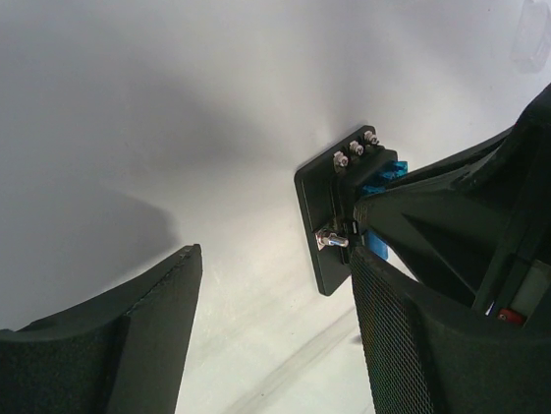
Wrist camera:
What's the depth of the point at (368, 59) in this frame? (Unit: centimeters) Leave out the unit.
21.2
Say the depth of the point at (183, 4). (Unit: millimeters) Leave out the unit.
131
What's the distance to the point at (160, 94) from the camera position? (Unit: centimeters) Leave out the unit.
13.2
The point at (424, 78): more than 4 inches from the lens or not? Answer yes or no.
Yes
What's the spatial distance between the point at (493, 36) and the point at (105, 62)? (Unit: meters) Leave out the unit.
0.349
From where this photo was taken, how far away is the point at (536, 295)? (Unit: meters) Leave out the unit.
0.121
